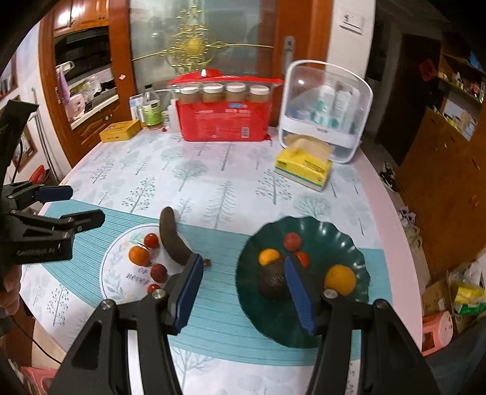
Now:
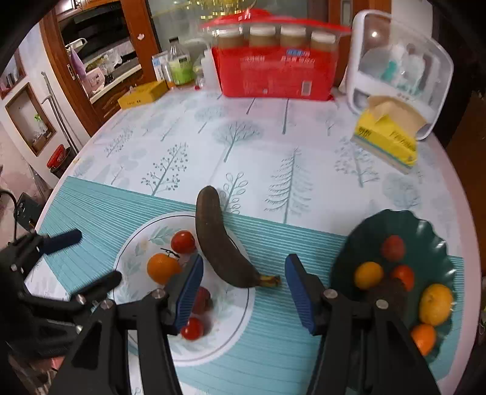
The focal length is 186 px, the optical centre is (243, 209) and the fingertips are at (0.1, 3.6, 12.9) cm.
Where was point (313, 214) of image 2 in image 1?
[234, 223]
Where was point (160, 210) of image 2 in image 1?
[136, 222]
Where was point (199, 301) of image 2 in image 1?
[158, 273]
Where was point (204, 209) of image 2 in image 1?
[165, 221]
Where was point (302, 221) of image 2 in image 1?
[226, 227]
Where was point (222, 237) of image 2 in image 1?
[174, 235]
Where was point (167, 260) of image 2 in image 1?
[141, 249]
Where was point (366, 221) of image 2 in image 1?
[269, 225]
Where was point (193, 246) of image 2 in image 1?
[157, 243]
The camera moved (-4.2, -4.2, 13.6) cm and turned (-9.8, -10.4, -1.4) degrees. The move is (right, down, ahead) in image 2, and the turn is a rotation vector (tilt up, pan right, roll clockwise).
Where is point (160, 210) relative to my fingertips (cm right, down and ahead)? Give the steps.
Match in image 1: (136, 222)
Lens distortion: too large to triangulate
Depth by eye ≈ 26.0 cm
Right of the camera ≈ -12.5 cm
Down from the camera ≈ 0.2 cm
Offset = (right, down, depth) - fingertips = (-12.5, 0.2, 26.0) - (0.1, 3.6, 12.9) = (-12.6, -3.4, 13.1) cm
Between the fingers? no
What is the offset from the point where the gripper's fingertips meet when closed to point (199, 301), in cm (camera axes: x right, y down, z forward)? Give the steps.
Match in image 1: (158, 273)
Lens distortion: large, but it mostly cancels out here
Corrected for the turn = (158, 273) rotated by (9.8, 10.4, 1.4) degrees = (198, 235)
Parallax in y = 235 - 301 = -66 px
Pixels from centre = 235 - 209 = 26 px
Depth = (focal length * move down - pixels from centre * move ahead) / parallax = (186 * (-4.2) - 26 * 13.6) / (-66) = (-781.2 - 353.6) / (-66) = -1134.8 / (-66) = 17.2 cm
Right of the camera ≈ -4.6 cm
Down from the camera ≈ 9.5 cm
Offset = (right, down, depth) - fingertips = (-4.6, 9.5, 17.2) - (0.1, 3.6, 12.9) = (-4.7, 5.9, 4.3) cm
Between the fingers? no
